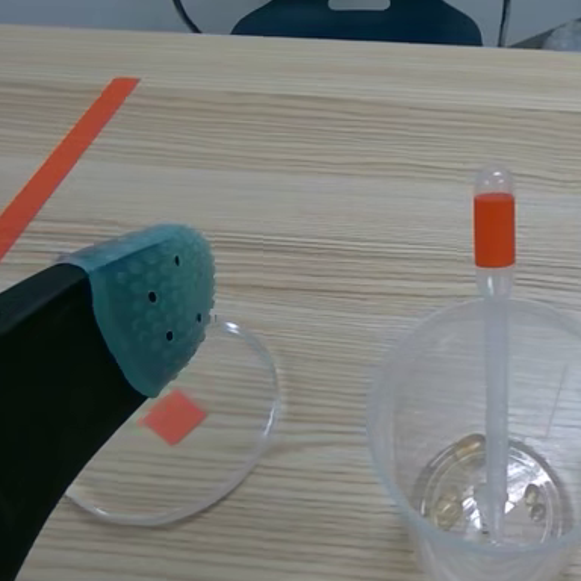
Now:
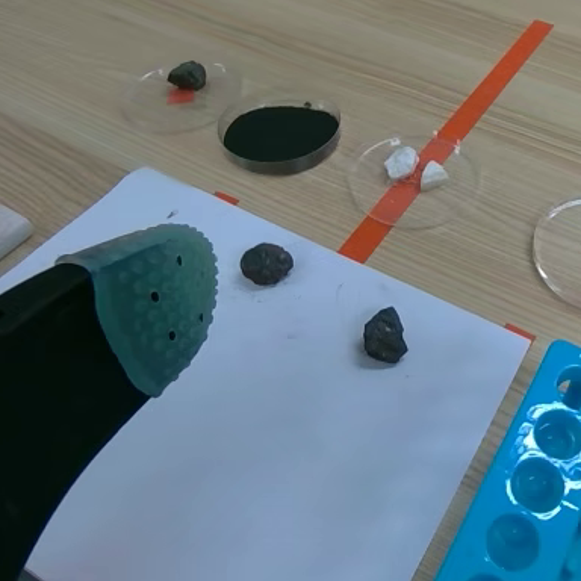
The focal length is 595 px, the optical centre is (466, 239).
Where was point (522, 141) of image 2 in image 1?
hidden
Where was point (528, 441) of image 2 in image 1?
out of view
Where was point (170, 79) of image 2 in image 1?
out of view
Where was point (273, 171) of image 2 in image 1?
out of view
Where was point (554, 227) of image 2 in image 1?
hidden
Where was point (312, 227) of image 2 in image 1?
out of view
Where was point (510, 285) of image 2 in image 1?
hidden
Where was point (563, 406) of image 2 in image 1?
out of view
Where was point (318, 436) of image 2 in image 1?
out of view
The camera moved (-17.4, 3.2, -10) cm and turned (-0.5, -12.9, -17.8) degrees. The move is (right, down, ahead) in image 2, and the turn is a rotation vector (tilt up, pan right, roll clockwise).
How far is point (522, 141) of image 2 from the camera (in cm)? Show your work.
Same point in image 1: hidden, so can't triangulate
Estimated depth ≈ 45.3 cm
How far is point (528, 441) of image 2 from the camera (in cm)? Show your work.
Same point in image 1: out of view, so can't triangulate
Estimated depth ≈ 23.1 cm
